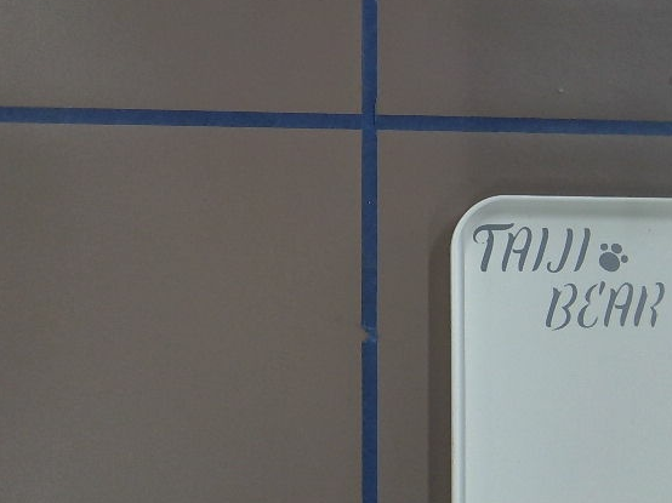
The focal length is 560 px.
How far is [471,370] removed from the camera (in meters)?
0.36

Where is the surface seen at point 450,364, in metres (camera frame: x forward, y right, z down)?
(0.363, 0.073, 0.072)

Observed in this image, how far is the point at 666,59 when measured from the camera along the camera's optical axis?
381 mm

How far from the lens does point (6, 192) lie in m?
0.34

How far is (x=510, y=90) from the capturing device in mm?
371

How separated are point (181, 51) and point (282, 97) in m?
0.07

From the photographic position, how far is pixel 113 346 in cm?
34.5

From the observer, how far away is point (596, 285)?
1.218 ft

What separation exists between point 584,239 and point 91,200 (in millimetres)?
315

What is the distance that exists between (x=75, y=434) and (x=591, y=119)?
385mm

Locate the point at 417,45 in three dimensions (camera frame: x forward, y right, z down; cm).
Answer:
(36.6, 5.3, -13.4)

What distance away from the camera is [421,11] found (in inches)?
14.44

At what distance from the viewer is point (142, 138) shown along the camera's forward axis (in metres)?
0.35

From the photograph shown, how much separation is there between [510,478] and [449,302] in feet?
0.39

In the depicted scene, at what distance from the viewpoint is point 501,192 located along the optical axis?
36.9 cm

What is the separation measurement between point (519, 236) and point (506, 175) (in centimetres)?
4.1

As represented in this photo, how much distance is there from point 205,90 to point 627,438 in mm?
352

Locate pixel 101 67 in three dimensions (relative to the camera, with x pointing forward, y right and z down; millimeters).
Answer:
(348, -146, -115)
